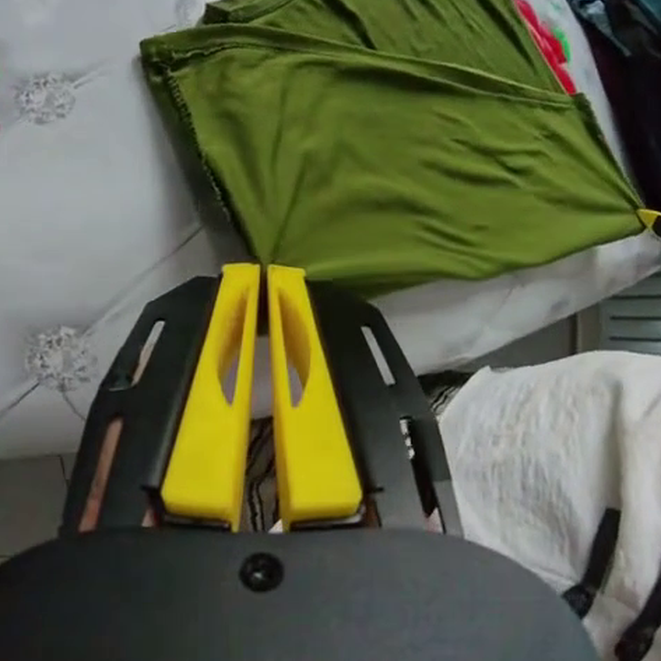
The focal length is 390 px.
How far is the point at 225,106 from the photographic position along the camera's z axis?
18.7 cm

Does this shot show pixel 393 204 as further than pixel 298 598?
Yes

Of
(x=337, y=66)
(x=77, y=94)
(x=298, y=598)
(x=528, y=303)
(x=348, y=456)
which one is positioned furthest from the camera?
(x=528, y=303)

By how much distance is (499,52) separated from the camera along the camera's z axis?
1.102 ft

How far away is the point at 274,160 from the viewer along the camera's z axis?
8.19 inches

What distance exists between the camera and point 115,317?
176 mm

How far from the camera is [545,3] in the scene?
450mm

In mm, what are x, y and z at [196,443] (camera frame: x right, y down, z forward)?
(-25, 22, 71)

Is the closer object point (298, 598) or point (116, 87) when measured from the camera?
point (298, 598)

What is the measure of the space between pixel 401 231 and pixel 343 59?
0.429ft

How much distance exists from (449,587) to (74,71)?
0.850 ft

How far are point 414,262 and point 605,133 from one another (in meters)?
0.557

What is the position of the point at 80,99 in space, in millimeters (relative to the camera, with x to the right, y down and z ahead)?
(-133, -122, 159)

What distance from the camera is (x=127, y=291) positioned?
17.8cm

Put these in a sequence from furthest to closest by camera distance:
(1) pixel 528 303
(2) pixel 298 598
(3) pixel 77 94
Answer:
(1) pixel 528 303 → (3) pixel 77 94 → (2) pixel 298 598

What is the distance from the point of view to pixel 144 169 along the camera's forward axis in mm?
181

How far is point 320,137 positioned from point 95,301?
167mm

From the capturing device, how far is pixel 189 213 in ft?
0.636

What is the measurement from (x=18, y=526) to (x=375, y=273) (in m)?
1.149

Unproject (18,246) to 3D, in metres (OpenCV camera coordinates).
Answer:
(-0.150, -0.036, 0.149)

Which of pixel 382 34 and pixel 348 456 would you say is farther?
pixel 382 34

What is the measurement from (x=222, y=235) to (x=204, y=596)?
0.607ft

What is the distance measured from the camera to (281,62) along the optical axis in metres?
0.215
